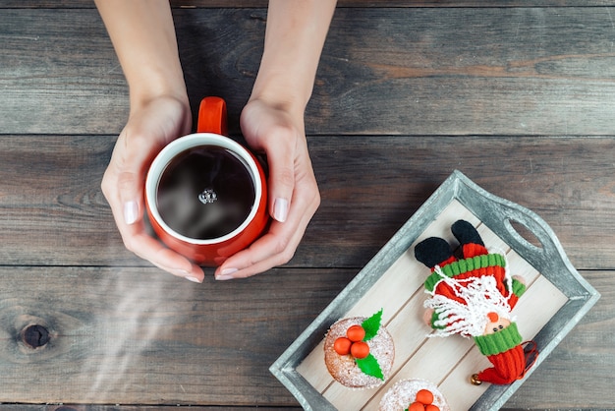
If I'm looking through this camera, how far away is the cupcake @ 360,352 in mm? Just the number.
676
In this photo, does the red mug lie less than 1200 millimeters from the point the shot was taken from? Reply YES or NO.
YES
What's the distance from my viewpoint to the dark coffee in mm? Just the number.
603
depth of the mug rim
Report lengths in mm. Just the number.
594
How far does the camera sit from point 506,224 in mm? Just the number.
734
